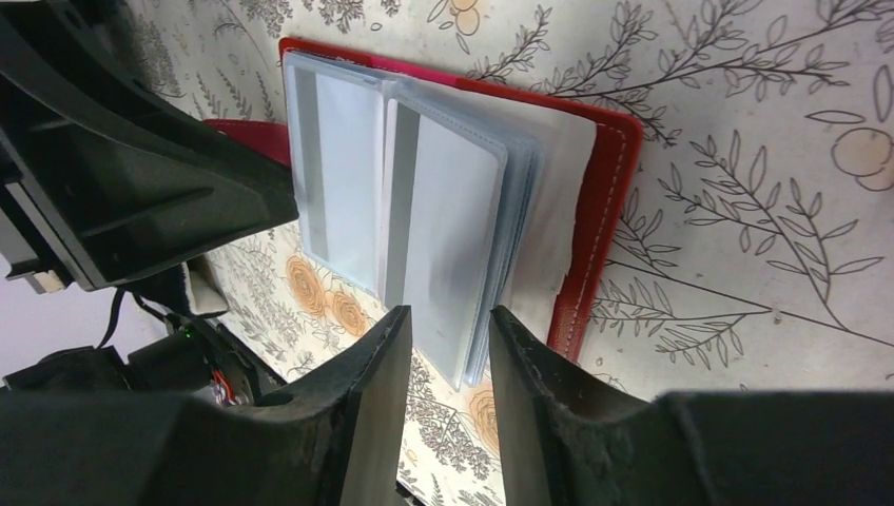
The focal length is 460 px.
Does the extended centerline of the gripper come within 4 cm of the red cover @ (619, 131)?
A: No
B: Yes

A

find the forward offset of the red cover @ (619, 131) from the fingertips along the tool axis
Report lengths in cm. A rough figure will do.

2 cm

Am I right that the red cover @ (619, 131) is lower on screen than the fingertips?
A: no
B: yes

A

